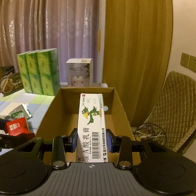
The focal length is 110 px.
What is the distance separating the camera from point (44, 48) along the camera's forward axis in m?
1.337

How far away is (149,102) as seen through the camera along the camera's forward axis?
2.929 ft

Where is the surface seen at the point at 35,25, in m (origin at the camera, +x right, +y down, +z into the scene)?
(-0.833, -1.025, 1.148)

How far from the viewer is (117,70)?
749 millimetres

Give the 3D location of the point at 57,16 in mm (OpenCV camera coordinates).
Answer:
(-542, -1148, 1187)

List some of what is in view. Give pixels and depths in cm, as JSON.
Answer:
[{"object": "long white ointment carton", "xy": [92, 128], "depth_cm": 14.1}]

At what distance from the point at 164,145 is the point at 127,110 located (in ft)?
1.397

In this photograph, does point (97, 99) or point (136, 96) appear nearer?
point (97, 99)

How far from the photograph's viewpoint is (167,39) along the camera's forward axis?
0.628m

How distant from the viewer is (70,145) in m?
0.094

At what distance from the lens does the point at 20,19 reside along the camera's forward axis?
41.90 inches

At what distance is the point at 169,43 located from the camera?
25.26 inches

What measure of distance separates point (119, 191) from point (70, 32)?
1600mm

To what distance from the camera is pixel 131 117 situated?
96.7 centimetres

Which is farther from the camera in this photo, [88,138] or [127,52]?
[127,52]

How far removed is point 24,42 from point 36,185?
1.825 m

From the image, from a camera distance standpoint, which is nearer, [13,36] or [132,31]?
[132,31]

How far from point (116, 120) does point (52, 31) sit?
59.31 inches
